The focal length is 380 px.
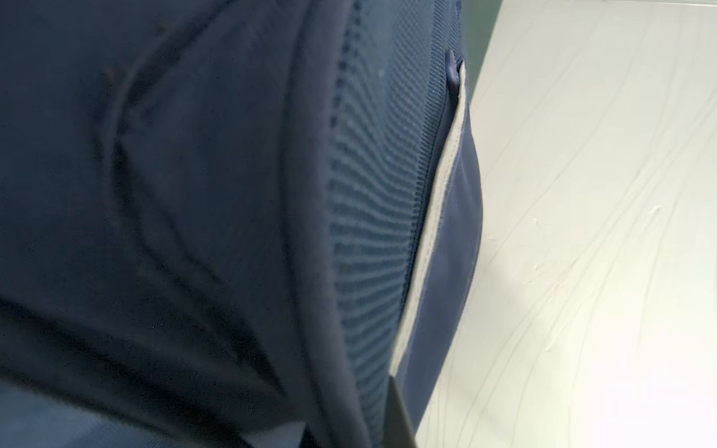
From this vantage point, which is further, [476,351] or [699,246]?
[476,351]

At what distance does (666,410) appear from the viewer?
551 millimetres

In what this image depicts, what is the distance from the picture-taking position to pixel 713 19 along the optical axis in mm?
542

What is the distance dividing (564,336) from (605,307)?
7.3 centimetres

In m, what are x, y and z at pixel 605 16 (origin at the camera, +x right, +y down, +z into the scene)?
(0.405, -0.319, 0.603)

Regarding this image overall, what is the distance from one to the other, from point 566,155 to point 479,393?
0.40 meters

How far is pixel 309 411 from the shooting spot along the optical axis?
7.5 centimetres

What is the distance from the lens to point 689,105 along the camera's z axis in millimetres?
551

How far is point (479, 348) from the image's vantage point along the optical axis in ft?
2.20

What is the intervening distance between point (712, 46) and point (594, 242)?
311 mm

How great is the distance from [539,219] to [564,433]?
307 mm

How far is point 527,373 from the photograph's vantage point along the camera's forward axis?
63.5 cm

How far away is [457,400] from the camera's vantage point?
68.6cm

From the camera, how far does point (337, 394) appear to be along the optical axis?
77 millimetres

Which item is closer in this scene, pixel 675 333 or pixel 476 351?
pixel 675 333

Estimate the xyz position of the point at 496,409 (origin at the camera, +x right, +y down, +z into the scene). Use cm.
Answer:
(22.8, 28.4, 65.5)

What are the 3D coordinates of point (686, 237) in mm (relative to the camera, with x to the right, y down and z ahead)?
(463, 16, 547)

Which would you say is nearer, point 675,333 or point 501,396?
point 675,333

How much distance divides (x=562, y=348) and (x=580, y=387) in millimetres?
55

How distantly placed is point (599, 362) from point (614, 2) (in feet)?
1.75

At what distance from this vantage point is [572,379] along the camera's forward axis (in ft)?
1.99
